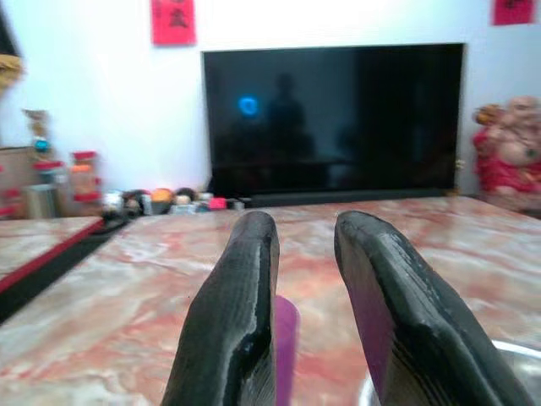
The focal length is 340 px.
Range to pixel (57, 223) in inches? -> The z-distance from the camera to pixel (57, 223) is 34.7 in.
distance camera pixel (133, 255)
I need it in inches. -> The picture puts pixel (133, 255) at a depth of 23.8 in.
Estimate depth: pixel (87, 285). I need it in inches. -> Looking through the camera, pixel (87, 285) is about 19.4 in away.
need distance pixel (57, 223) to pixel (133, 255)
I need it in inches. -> As the crow flies, pixel (57, 223) to pixel (133, 255) is 16.4 in.
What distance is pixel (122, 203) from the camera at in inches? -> From the viewpoint of this photo, pixel (122, 203) is 57.1 in away.
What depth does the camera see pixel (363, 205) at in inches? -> Measured from the camera, pixel (363, 205) is 34.3 in away.
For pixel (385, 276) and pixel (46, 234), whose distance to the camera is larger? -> Given pixel (385, 276) and pixel (46, 234), the farther one from the lens is pixel (46, 234).
